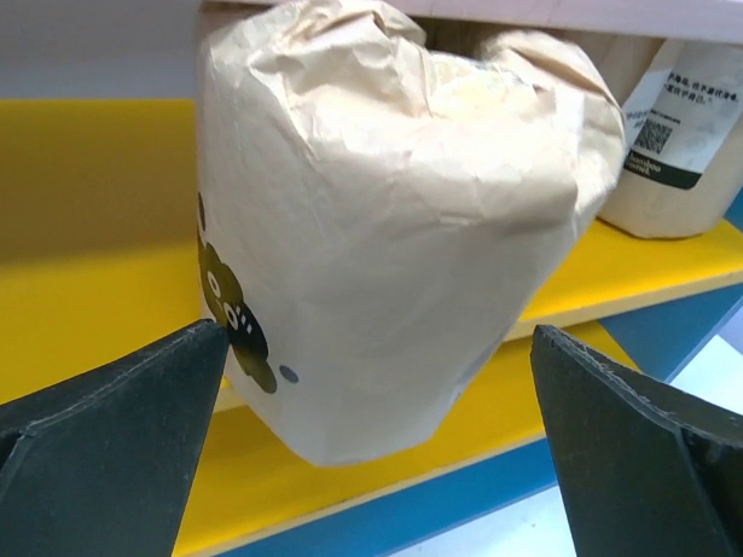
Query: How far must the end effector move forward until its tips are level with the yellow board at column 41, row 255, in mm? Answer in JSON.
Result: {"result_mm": 45}
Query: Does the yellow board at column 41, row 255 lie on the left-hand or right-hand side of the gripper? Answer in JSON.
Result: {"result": "left"}
